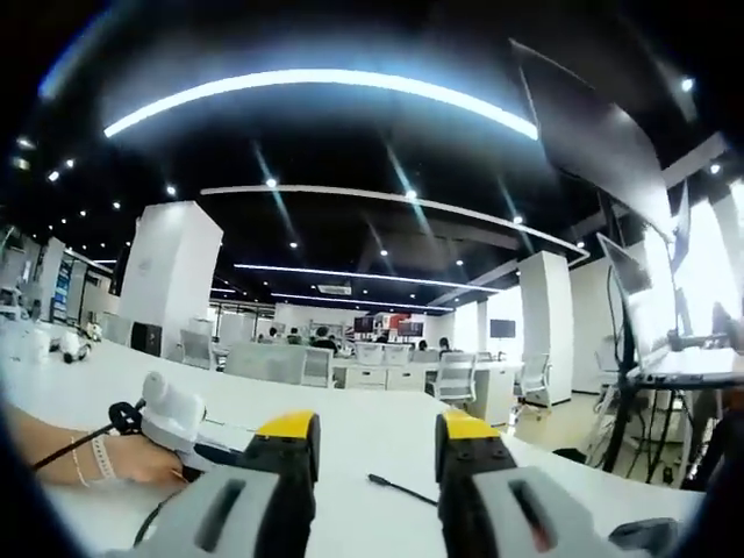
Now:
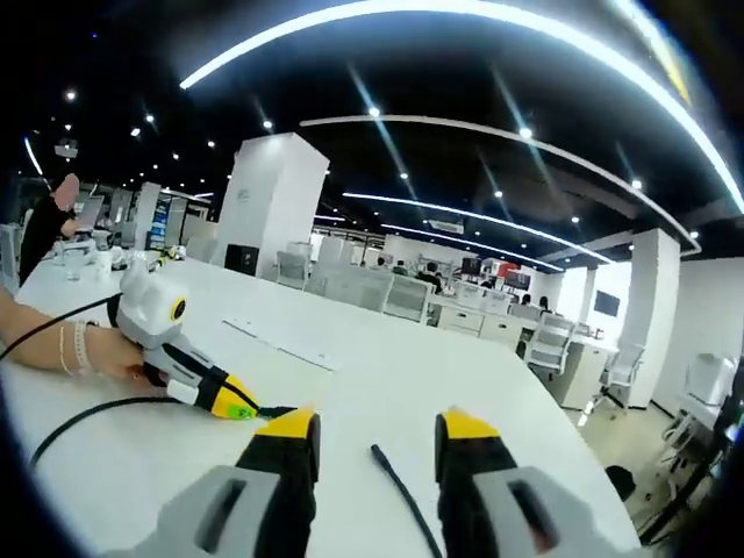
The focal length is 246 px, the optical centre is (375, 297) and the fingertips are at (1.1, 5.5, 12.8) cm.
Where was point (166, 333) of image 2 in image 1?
[196, 435]
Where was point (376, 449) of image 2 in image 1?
[375, 475]
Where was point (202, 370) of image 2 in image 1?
[224, 456]
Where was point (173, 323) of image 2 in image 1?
[199, 426]
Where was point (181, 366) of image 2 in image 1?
[208, 460]
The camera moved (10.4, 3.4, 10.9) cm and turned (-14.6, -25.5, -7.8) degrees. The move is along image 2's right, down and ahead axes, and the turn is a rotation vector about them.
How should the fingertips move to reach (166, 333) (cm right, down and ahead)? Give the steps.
Same point in image 1: (196, 435)
Lens distortion: large, but it has little effect on this depth
Corrected for the turn = (196, 435) rotated by (14.6, 25.5, 7.8) degrees = (328, 332)
Parallax in x = 328 - 166 = 162 px
Pixels from centre = 328 - 375 = -47 px
Depth = (focal length · move right - pixels from centre · move ahead) / parallax = (246 · 10.4 - (-47) · 10.9) / 162 = (2558.4 - (-512.3)) / 162 = 3070.7 / 162 = 19.0 cm
Right of the camera ≈ -22.2 cm
Down from the camera ≈ 3.8 cm
Offset = (right, down, depth) - fingertips = (-22.2, 3.8, 19.0) - (1.1, 5.5, 12.8) = (-23.3, -1.7, 6.2) cm
Between the fingers? no
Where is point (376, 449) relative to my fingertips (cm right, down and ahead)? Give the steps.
Same point in image 1: (375, 475)
Lens distortion: too large to triangulate
Depth by eye ≈ 20.9 cm
Right of the camera ≈ 0.1 cm
Down from the camera ≈ 14.9 cm
Offset = (right, down, depth) - fingertips = (0.1, 14.9, 20.9) - (1.1, 5.5, 12.8) = (-1.0, 9.4, 8.1) cm
Between the fingers? no
